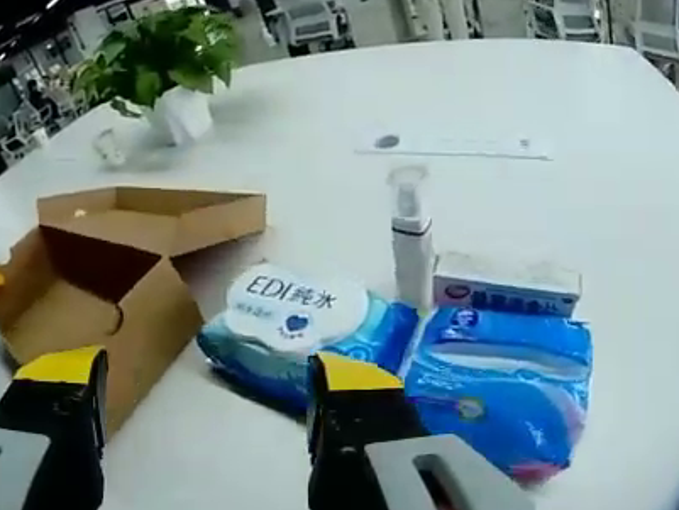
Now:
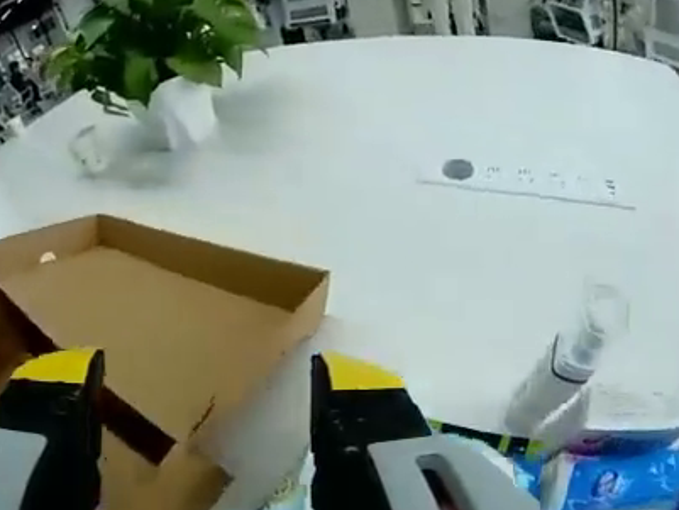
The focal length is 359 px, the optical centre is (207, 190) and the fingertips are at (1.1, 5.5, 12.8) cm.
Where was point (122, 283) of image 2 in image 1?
[134, 221]
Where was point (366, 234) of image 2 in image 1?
[308, 185]
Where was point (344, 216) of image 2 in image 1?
[295, 176]
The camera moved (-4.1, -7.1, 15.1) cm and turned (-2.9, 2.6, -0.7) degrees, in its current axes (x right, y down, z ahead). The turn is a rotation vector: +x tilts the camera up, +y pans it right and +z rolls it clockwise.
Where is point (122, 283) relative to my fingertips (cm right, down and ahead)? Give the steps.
Same point in image 1: (134, 221)
Lens distortion: small
Without the rotation = (134, 221) rotated by (2.9, -2.6, 0.7) degrees = (117, 202)
Parallax in y = 202 - 283 = -81 px
Pixels from centre = 202 - 190 = 12 px
Depth = (focal length × move down - pixels from centre × move ahead) / parallax = (359 × (-7.1) - 12 × 15.1) / (-81) = (-2548.9 - 181.2) / (-81) = -2730.1 / (-81) = 33.7 cm
Right of the camera ≈ -8.3 cm
Down from the camera ≈ 9.2 cm
From the fingertips = (right, down, depth) - fingertips = (-8.3, 9.2, 33.7) - (1.1, 5.5, 12.8) = (-9.4, 3.7, 20.9) cm
Between the fingers? no
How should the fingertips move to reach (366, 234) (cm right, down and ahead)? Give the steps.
Same point in image 1: (308, 185)
Lens distortion: too large to triangulate
Depth by eye ≈ 32.3 cm
Right of the camera ≈ 15.5 cm
Down from the camera ≈ 4.3 cm
From the fingertips = (right, down, depth) - fingertips = (15.5, 4.3, 32.3) - (1.1, 5.5, 12.8) = (14.4, -1.2, 19.5) cm
Between the fingers? no
